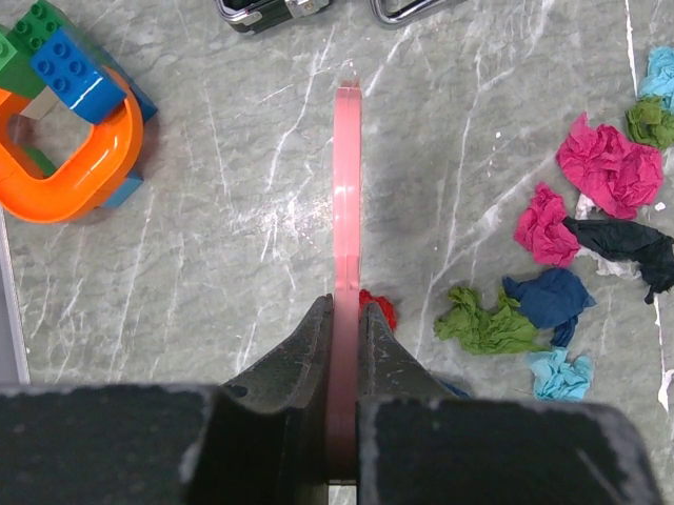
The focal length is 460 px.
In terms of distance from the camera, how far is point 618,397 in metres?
0.321

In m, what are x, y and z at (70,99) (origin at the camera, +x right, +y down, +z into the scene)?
(-0.178, -0.102, 0.316)

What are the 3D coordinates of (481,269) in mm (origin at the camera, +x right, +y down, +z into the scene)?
(109, 13, 334)

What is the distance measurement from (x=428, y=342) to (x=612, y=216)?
158 millimetres

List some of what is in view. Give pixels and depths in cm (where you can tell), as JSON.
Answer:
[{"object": "flat pink sweeper", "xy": [348, 200], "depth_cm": 13.2}, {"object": "red scrap", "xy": [382, 303]}]

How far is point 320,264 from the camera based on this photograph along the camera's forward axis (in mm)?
353

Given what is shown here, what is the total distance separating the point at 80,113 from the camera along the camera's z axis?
12.60 inches

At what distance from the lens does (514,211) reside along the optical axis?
1.076 feet

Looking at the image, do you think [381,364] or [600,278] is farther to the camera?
[600,278]

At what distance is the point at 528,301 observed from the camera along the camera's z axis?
0.310m

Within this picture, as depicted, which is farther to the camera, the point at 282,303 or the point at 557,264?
the point at 282,303

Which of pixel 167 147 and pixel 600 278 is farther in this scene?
pixel 167 147

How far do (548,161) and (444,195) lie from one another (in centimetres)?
7.9

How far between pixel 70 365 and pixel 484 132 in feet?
1.259

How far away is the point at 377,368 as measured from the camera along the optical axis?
8.8 centimetres

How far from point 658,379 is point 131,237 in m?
0.421

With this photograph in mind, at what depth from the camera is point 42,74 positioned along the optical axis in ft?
1.033

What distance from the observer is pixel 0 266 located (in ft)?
1.345
